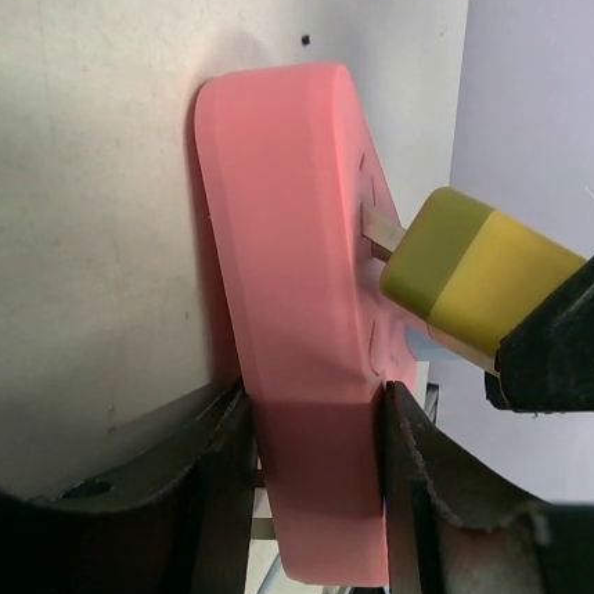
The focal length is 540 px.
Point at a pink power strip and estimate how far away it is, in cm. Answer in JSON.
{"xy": [288, 159], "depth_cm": 10.6}
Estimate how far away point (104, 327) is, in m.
0.098
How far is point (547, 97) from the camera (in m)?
0.550
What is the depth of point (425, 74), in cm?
33.7
